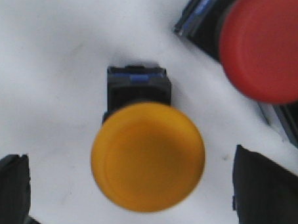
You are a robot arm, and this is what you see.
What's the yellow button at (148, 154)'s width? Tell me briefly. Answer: 3.8 centimeters or so.
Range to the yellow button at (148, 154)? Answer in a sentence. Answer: It's roughly 10.4 centimeters from the lens.
